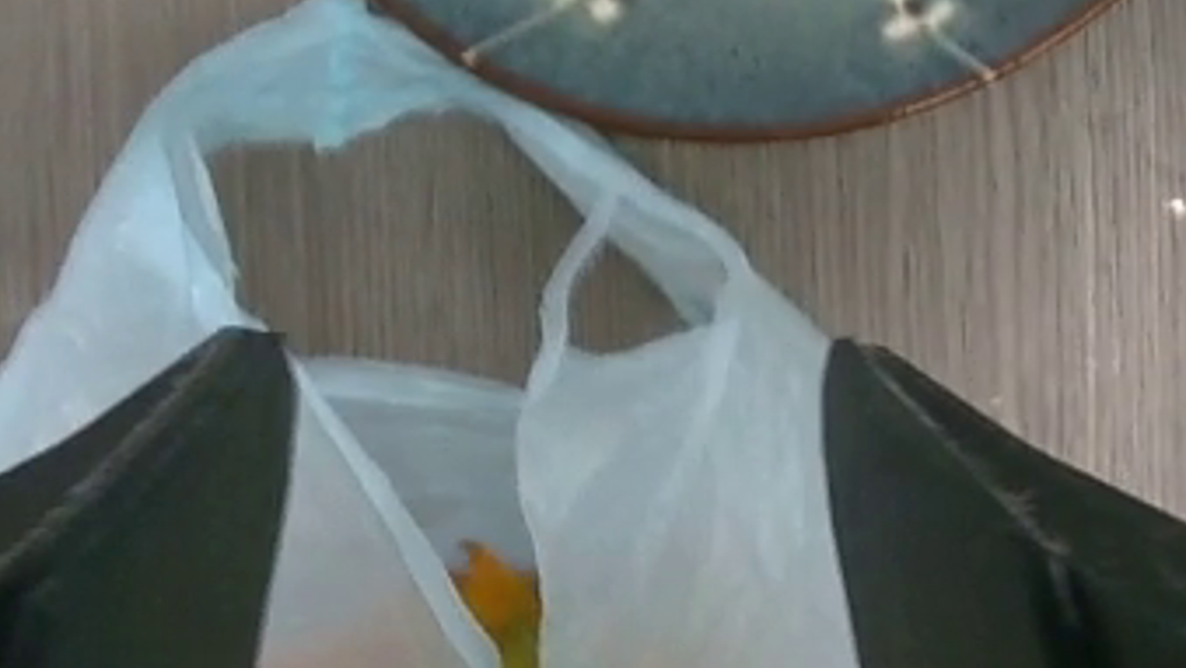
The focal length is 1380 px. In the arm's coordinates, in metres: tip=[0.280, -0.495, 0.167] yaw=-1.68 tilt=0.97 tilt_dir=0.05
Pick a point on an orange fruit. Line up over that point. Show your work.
Orange fruit: pixel (495, 596)
Going straight down, the gripper lands at: (710, 336)
Offset right in the picture ≈ -0.046 m
Offset up in the picture ≈ -0.054 m
Picture right, in the arm's axes = (cos(yaw), sin(yaw)) = (cos(-1.68), sin(-1.68)) = (-0.109, -0.994)
Picture up, in the arm's axes = (-sin(yaw), cos(yaw)) = (0.994, -0.109)
Move = offset right * picture right + offset up * picture up = -0.046 * (-0.109, -0.994) + (-0.054) * (0.994, -0.109) = (-0.049, 0.052) m
Goal = tip + move = (0.280, -0.495) + (-0.049, 0.052) = (0.231, -0.443) m
Distance to move = sqrt((-0.049)^2 + 0.052^2) = 0.071 m
Already lined up (within 0.02 m)? 0.071 >= 0.02, so no
